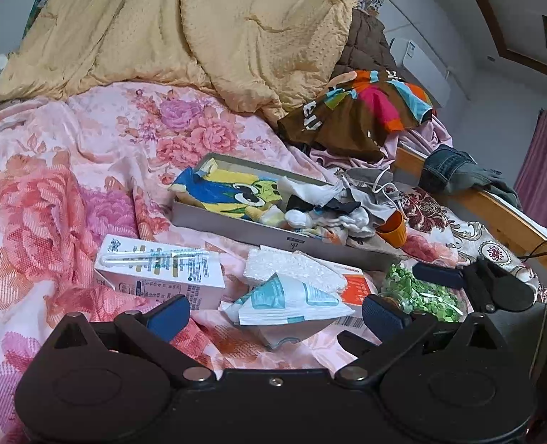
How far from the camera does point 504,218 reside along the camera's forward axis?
0.446 meters

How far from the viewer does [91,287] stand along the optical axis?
141 millimetres

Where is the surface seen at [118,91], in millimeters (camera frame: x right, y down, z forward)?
(-386, -331, 532)

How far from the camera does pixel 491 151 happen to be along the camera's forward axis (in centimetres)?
203.5

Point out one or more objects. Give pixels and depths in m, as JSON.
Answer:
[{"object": "rumpled yellow quilt", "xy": [208, 40], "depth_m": 0.730}, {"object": "shallow grey box", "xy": [237, 229], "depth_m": 0.329}, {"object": "pink floral sheet", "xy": [76, 186], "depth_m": 0.220}, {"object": "white drink carton", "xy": [158, 269], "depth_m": 0.197}, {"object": "orange cup", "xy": [392, 229], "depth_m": 0.341}]

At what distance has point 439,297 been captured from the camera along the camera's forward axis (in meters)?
0.279

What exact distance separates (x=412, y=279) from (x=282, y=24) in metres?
1.043

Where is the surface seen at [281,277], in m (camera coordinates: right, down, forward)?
(0.005, 0.038, 0.183)

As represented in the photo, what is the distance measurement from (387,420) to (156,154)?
56.7cm

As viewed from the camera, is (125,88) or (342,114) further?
(342,114)

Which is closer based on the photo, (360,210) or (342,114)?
(360,210)

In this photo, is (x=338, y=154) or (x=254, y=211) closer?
(x=254, y=211)

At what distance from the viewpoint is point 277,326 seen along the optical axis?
15.9 centimetres

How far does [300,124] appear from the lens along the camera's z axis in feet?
2.464

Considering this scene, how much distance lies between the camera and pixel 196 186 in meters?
0.420

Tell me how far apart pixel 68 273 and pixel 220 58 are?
0.810m

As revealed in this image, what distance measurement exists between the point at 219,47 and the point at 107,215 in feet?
2.539

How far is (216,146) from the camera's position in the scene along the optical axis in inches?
24.61
